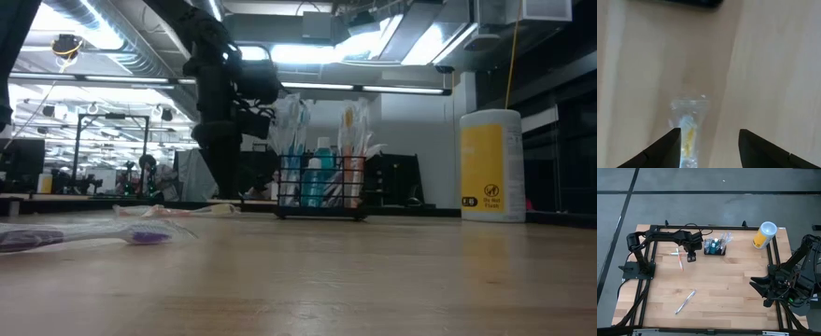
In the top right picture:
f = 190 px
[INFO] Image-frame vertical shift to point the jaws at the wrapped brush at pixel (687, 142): Down
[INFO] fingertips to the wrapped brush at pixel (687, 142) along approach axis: 3.6 centimeters
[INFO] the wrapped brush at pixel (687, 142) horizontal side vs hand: Left
